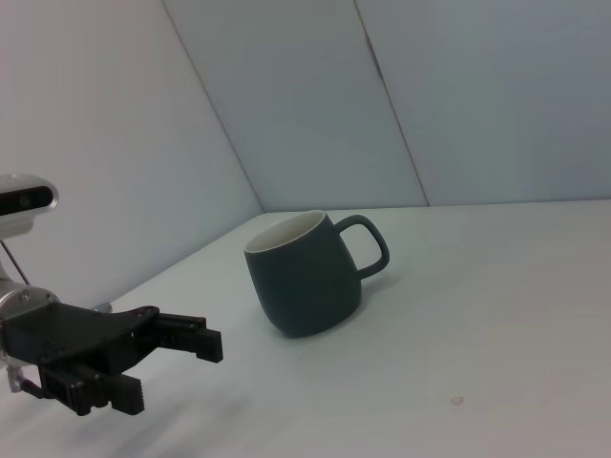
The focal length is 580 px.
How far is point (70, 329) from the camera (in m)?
0.381
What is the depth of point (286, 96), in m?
0.756
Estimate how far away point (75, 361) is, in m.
0.354
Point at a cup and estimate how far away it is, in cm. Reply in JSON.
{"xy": [306, 276], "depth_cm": 47.9}
